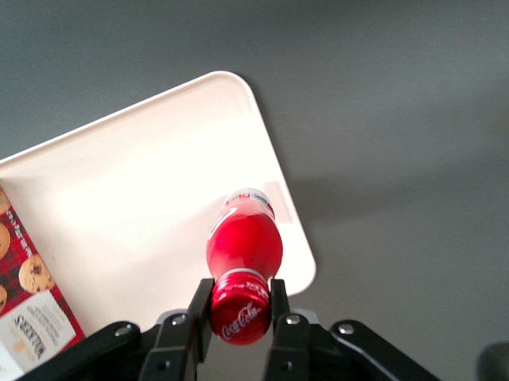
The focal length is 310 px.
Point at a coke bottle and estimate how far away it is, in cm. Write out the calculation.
Location: (244, 245)
Opposite edges: (208, 266), (278, 266)
Span in pixels = 278 - 208 = 70 px
Physical span: about 4.0 cm
Depth = focal length * physical span / span in pixels = 310 * 4.0 / 70 = 17.7 cm
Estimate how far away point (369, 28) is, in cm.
30.1
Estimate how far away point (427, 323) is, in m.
0.378
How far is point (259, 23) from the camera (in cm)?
30.4
